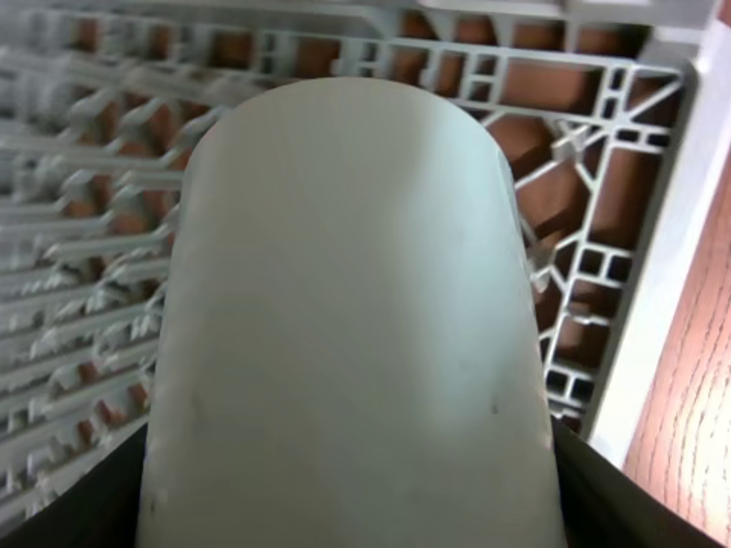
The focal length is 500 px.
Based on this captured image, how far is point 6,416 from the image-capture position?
443 millimetres

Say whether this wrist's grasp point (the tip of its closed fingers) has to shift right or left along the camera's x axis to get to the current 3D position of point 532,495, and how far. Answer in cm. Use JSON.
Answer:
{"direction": "right", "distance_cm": 2.5}

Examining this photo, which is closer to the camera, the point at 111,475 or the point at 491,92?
the point at 111,475

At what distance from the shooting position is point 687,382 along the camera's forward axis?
0.840 feet

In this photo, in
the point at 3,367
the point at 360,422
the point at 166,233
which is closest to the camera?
the point at 360,422

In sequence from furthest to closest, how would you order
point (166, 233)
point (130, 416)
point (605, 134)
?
point (130, 416)
point (166, 233)
point (605, 134)

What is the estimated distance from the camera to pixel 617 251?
24.4 centimetres

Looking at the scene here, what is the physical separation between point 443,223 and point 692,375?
0.806ft

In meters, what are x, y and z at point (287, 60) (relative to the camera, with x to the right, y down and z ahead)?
(-0.048, -0.131, 0.299)

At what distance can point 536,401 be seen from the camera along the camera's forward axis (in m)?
0.075

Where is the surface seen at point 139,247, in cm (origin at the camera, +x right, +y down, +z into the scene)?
(-16.1, -1.9, 34.8)

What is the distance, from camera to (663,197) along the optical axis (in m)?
0.228

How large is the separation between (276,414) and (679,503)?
11.50 inches

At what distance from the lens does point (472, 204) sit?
80mm

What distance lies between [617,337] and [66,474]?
459 mm

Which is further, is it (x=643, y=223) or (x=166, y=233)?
(x=166, y=233)

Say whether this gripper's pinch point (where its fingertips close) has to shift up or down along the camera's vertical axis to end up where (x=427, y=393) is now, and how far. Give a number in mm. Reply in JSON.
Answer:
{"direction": "up", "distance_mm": 19}

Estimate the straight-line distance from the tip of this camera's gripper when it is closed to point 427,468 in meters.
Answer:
0.037

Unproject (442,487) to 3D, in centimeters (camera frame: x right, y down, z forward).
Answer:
(0.9, 2.6, 6.1)

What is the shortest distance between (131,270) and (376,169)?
333 mm

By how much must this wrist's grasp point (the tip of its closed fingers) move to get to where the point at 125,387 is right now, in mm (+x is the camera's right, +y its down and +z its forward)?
(-190, 56, 295)

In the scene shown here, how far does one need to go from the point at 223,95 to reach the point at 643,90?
23.3 centimetres

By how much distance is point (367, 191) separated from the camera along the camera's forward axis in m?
0.073

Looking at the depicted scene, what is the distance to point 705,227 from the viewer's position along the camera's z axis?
241 mm

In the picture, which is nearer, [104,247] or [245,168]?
[245,168]

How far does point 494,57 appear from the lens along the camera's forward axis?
0.840ft
